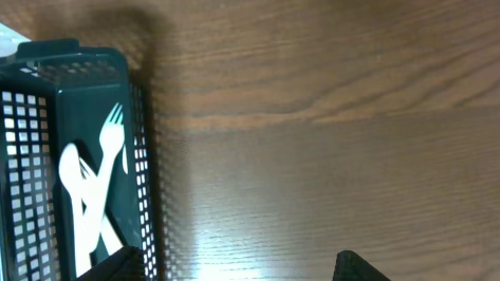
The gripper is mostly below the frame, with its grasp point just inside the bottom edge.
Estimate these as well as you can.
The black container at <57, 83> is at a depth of 35.3 cm.
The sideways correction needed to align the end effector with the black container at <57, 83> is 18.7 cm to the left.
